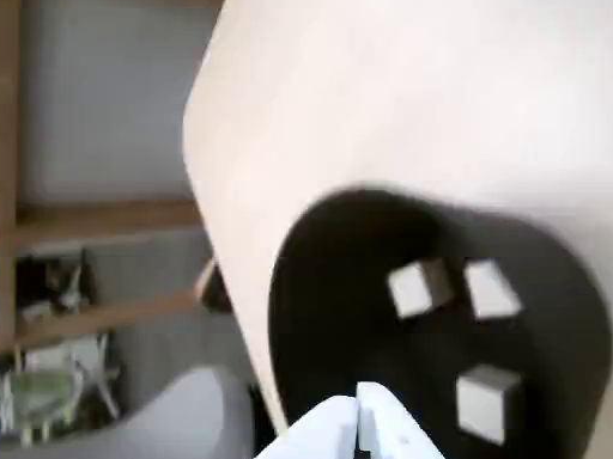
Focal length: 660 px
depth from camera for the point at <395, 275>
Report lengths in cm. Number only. 30.8
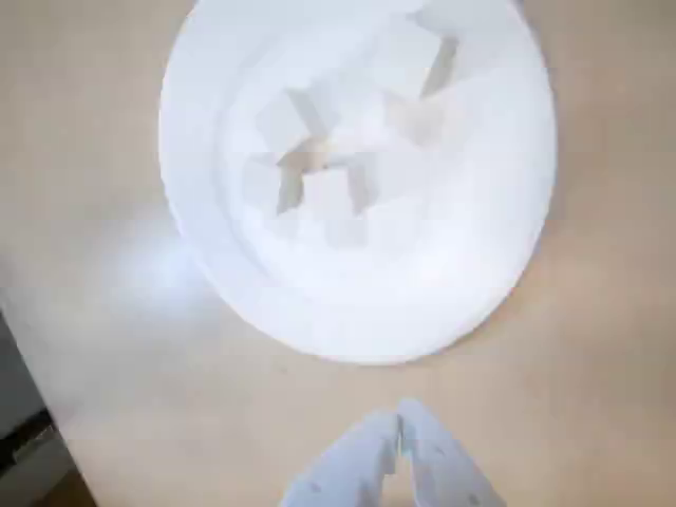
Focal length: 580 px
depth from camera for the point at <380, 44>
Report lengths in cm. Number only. 19.3
